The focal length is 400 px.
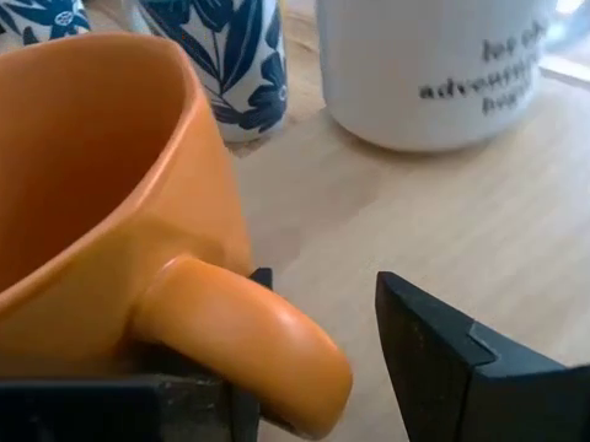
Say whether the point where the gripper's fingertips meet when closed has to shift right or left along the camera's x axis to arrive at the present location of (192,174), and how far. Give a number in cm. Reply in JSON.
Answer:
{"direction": "left", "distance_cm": 2.7}

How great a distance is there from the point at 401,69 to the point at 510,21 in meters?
0.04

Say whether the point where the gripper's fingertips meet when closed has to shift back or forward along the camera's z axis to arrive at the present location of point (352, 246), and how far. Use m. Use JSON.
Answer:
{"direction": "forward", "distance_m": 0.056}

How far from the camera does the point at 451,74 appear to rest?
15.1cm

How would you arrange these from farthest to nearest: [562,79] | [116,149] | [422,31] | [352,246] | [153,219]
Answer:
[562,79] → [352,246] → [422,31] → [116,149] → [153,219]

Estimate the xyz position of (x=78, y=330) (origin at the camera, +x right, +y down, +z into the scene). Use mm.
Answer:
(-32, 16, 58)

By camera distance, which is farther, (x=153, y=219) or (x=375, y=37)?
(x=375, y=37)

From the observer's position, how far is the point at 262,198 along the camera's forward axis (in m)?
0.19

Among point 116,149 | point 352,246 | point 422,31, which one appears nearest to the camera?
point 116,149

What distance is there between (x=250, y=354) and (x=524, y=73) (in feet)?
0.54

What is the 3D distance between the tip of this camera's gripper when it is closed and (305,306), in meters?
0.04

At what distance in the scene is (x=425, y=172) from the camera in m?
0.18

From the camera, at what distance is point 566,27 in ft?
0.64

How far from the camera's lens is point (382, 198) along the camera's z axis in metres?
0.18

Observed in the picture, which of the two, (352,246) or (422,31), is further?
(352,246)

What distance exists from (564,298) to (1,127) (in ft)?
0.60

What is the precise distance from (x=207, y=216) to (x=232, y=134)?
223 mm

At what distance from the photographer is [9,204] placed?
116 mm

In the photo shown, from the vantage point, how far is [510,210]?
0.16m

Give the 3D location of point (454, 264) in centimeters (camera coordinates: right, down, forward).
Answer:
(6.0, 1.7, 15.2)

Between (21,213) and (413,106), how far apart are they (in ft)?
0.48

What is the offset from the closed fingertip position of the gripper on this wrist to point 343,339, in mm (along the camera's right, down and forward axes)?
(8, 23, 31)

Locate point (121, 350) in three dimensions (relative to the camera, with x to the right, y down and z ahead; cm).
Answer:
(-2.8, 2.1, 6.4)

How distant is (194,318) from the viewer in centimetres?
5.9

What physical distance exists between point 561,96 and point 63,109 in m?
0.22

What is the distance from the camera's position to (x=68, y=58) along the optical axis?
104mm

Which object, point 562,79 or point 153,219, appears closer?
point 153,219
